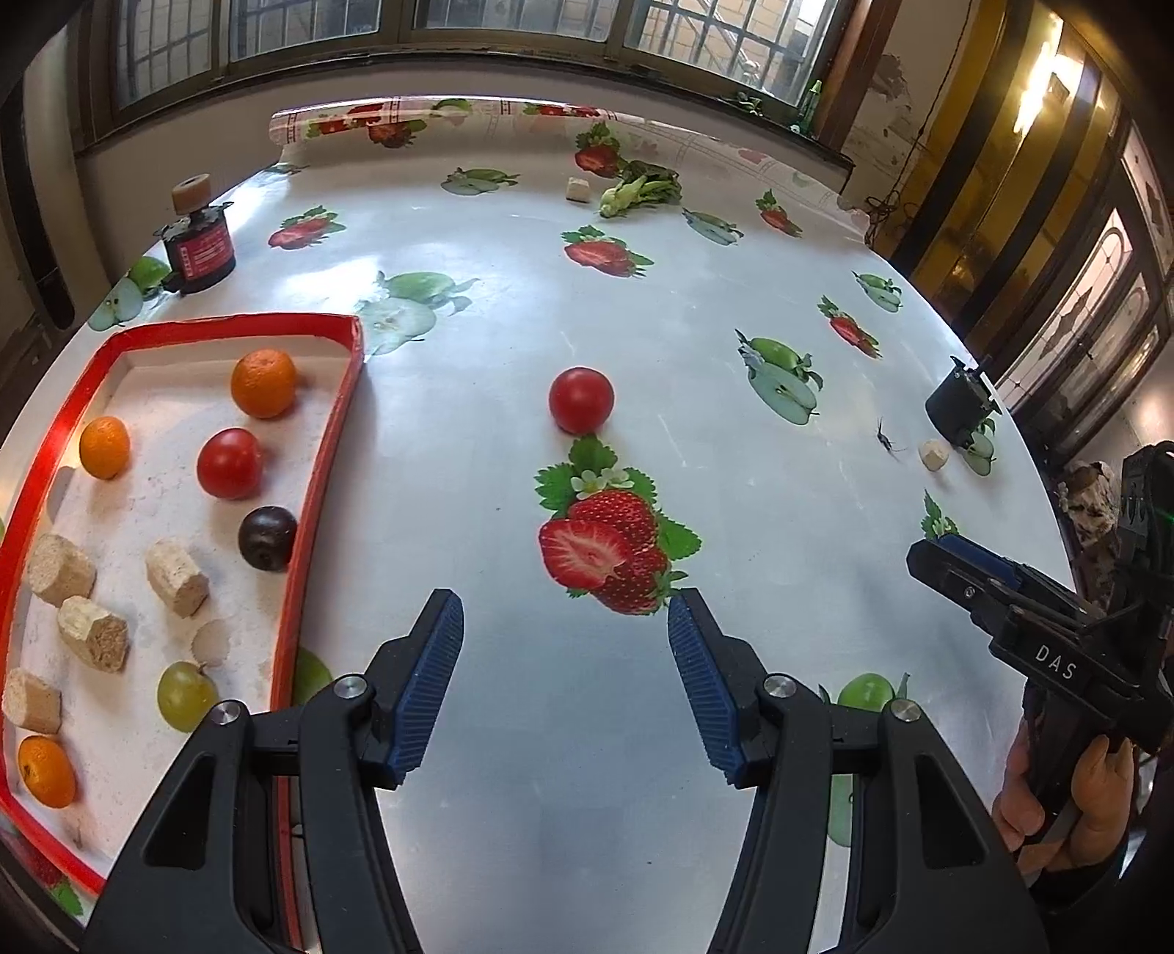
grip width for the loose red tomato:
3.2 cm.
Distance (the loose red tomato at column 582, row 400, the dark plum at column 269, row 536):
14.9 cm.
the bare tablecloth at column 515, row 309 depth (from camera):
27.8 cm.
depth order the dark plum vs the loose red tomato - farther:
The loose red tomato.
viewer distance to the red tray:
16.4 cm.
